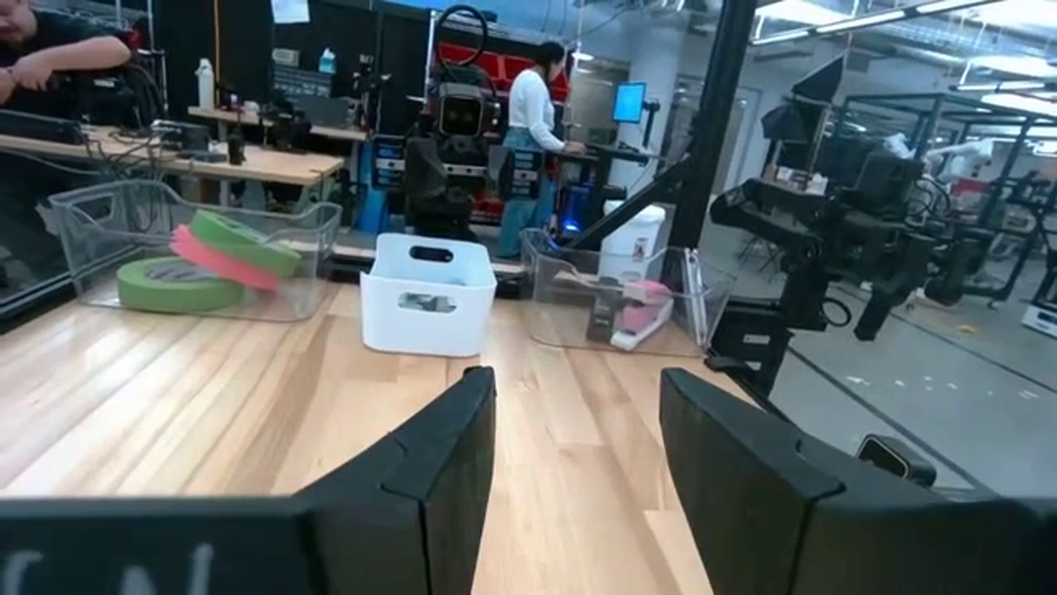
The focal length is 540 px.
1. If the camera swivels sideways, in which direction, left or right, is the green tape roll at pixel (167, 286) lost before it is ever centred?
Right
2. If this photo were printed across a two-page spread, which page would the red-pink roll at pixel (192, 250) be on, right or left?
Left
